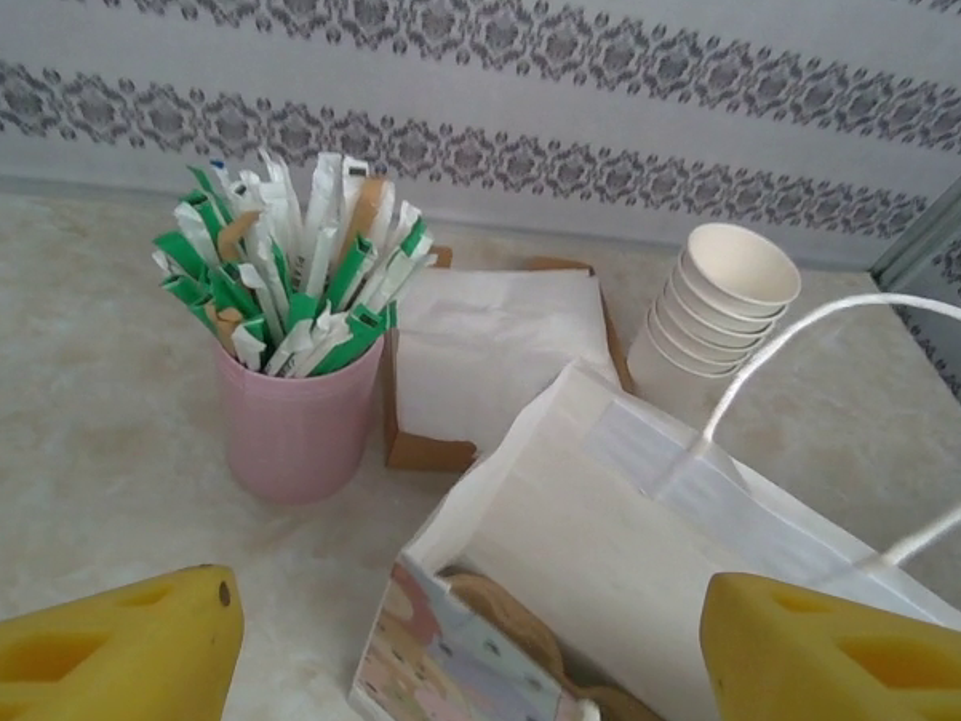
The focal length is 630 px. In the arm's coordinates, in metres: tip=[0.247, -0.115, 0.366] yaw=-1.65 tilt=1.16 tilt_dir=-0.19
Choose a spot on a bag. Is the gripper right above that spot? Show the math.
Bag: at (603, 525)
Spot straight below the gripper: below the image
Error right in the image ~ 0.115 m
Error up in the image ~ 0.108 m
Image right, in the arm's axes = (cos(yaw), sin(yaw)) = (cos(-1.65), sin(-1.65)) = (-0.079, -0.997)
Image up, in the arm's axes = (-sin(yaw), cos(yaw)) = (0.997, -0.079)
Move = error right * image right + error up * image up = 0.115 * (-0.079, -0.997) + 0.108 * (0.997, -0.079) = (0.099, -0.123) m
New position = tip + move = (0.247, -0.115) + (0.099, -0.123) = (0.346, -0.238) m
Distance to move = sqrt(0.099**2 + (-0.123)**2) = 0.158 m
Lined up (within 0.02 m)? 0.158 >= 0.02, so no
